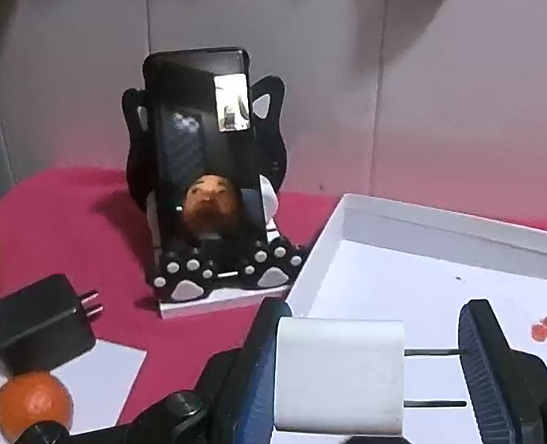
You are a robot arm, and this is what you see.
**Question:** how far away is the spot at (x=164, y=283) from the camera in this shot
(a) 8.5 cm
(b) 16.1 cm
(c) 4.5 cm
(d) 30.6 cm
**Answer:** d

**Question:** How far off is the spot at (x=179, y=337) from whoever took this picture?
(a) 30.9 cm
(b) 77.2 cm
(c) 48.8 cm
(d) 19.6 cm
**Answer:** a

**Question:** What distance separates the spot at (x=377, y=305) from the camera?
(a) 33.0 cm
(b) 20.0 cm
(c) 54.6 cm
**Answer:** a

